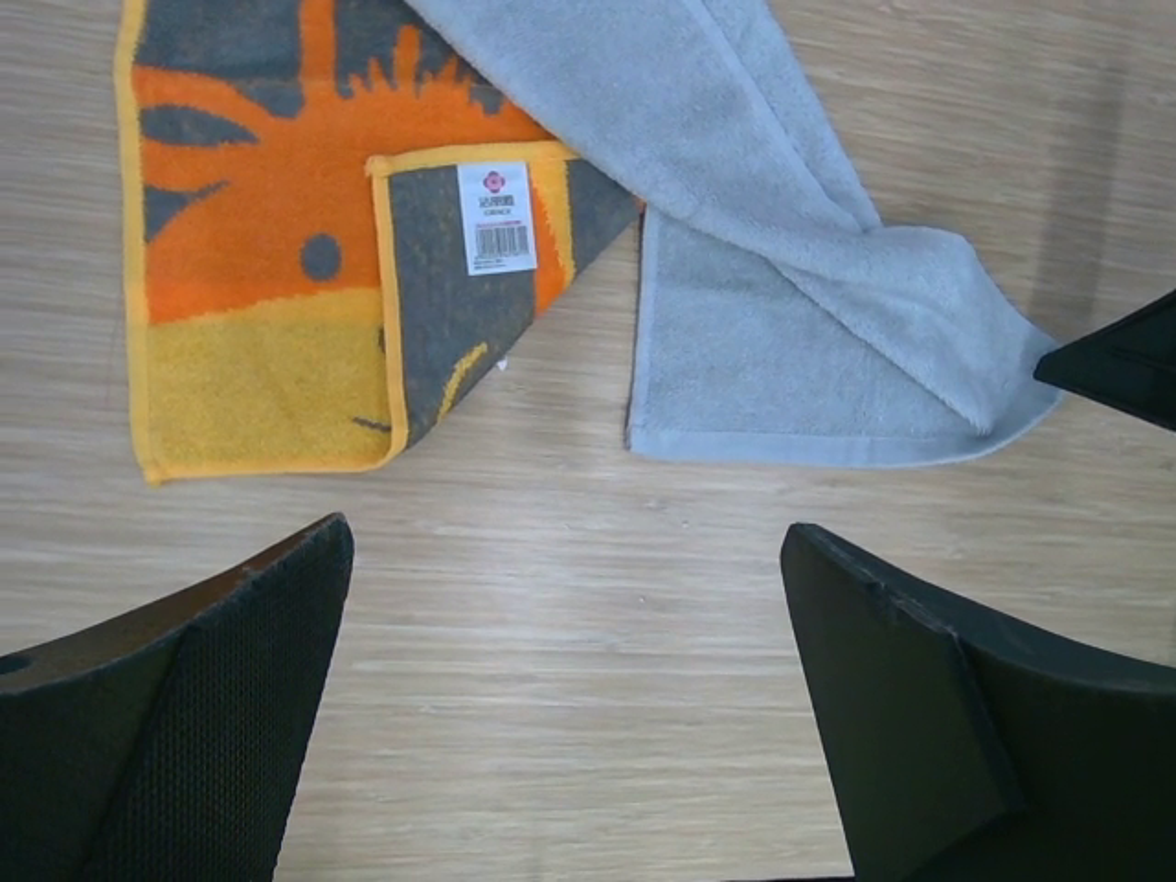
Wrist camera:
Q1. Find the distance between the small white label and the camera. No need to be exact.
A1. About 0.32 m from the camera.

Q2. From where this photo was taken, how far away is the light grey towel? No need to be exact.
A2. The depth is 0.36 m.

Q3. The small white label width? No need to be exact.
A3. It measures about 0.03 m.

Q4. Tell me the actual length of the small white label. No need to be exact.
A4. Somewhere around 0.05 m.

